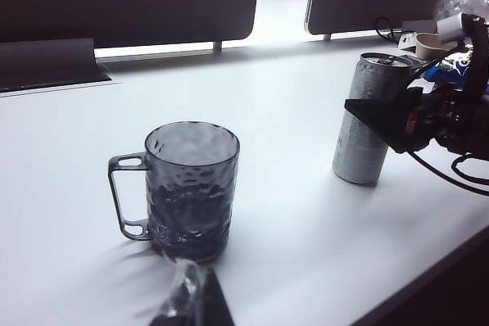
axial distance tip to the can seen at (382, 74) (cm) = 29
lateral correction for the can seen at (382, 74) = right
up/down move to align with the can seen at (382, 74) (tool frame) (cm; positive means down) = 5
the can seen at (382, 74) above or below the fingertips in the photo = above
